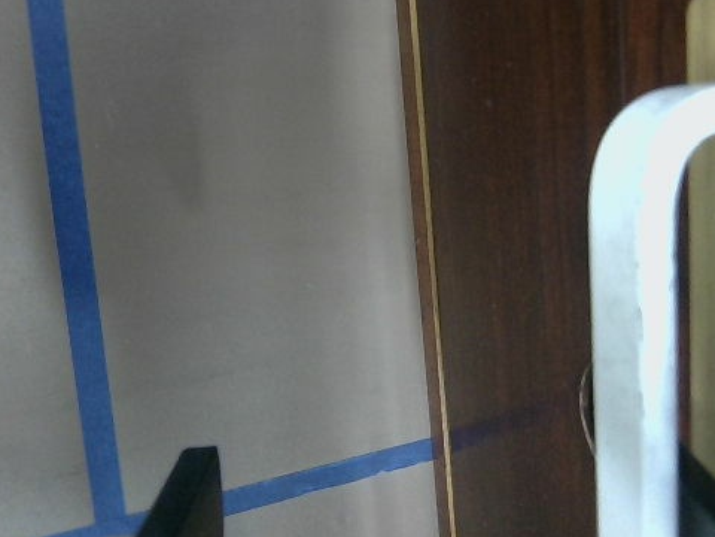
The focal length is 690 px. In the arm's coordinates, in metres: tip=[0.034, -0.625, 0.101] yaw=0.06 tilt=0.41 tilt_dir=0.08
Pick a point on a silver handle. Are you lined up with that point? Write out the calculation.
Silver handle: at (630, 327)
Going straight down, the gripper lands at: (297, 340)
Error right in the picture ~ 0.010 m
Error up in the picture ~ 0.043 m
Picture right, in the arm's axes = (cos(yaw), sin(yaw)) = (cos(0.06), sin(0.06)) = (0.998, 0.060)
Picture up, in the arm's axes = (-sin(yaw), cos(yaw)) = (-0.060, 0.998)
Move = error right * picture right + error up * picture up = 0.010 * (0.998, 0.060) + 0.043 * (-0.060, 0.998) = (0.007, 0.044) m
Goal = tip + move = (0.034, -0.625) + (0.007, 0.044) = (0.041, -0.581) m
Distance to move = sqrt(0.007**2 + 0.044**2) = 0.045 m
Lined up (within 0.02 m)? 0.045 >= 0.02, so no
